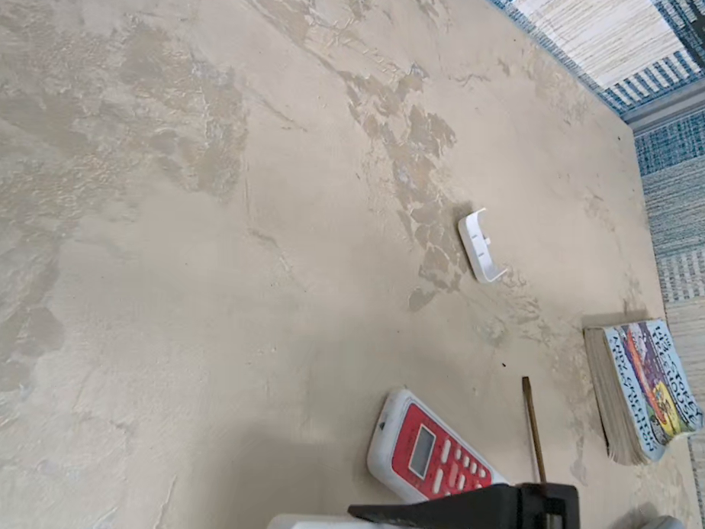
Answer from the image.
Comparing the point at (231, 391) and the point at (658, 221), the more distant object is the point at (658, 221).
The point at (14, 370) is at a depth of 20.5 cm.
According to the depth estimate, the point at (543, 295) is 50.1 cm from the camera.
